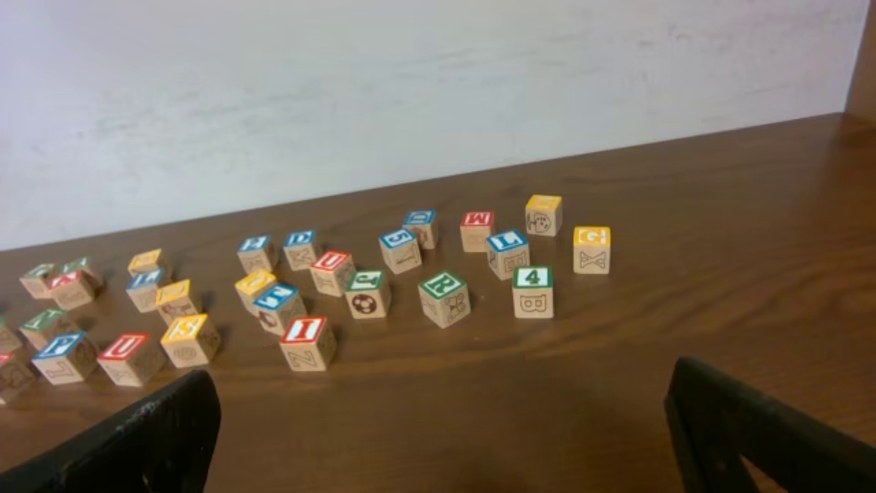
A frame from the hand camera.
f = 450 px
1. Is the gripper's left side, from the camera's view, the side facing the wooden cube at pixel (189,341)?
Yes
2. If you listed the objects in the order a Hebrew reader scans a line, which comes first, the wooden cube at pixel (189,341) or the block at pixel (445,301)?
The block
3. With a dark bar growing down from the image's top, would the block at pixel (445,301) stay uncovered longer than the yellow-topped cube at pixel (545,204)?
Yes
